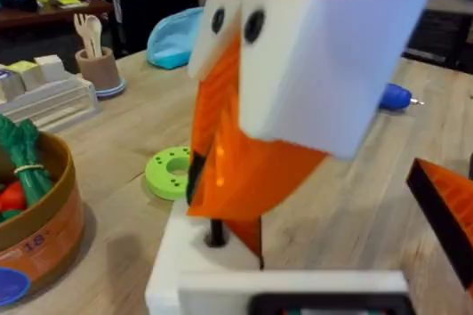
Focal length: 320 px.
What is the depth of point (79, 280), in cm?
29.9
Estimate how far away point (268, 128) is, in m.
0.093
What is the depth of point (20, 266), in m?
0.251
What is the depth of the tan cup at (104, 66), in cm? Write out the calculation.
True size ~ 5.7 cm
Edge pixels: (82, 73), (116, 63)
Size in pixels = sqrt((116 - 82)**2 + (73 - 63)**2) = 35 px
Distance from the camera = focal length * true size / size in pixels = 320 * 5.7 / 35 = 52.1 cm
